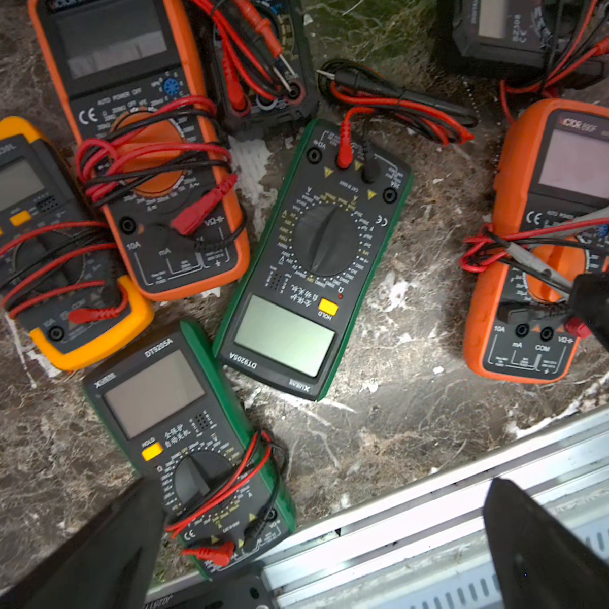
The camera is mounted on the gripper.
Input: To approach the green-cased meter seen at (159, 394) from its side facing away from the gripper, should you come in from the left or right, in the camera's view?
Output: left
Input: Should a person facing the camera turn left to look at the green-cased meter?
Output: no
